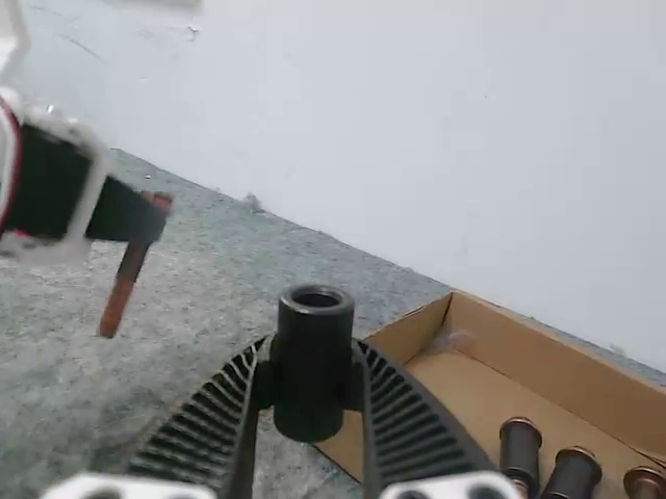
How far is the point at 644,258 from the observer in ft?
1.486

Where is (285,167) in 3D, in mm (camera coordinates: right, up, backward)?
(-55, 100, -598)

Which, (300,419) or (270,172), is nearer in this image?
(300,419)

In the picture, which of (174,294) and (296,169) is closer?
(174,294)

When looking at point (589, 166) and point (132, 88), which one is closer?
point (589, 166)

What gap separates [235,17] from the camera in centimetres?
58.9

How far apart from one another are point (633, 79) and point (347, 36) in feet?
0.945

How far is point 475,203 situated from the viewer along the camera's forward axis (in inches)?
19.57

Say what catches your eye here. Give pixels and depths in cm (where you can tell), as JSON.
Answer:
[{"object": "upright black sleeve", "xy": [309, 359]}, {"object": "white wall", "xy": [416, 114], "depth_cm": 50.5}]

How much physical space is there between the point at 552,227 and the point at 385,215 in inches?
6.89

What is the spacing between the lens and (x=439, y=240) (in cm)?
52.5

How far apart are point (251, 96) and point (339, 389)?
535mm

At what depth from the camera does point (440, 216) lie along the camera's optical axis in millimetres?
518

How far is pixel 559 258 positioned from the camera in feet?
1.591

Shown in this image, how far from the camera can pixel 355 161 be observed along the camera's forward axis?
0.551 m

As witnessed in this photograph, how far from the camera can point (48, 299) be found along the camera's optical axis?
35.4 centimetres

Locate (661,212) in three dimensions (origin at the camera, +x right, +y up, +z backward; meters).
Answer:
(0.308, 0.031, -0.436)

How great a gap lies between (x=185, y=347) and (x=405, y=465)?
28.1 cm
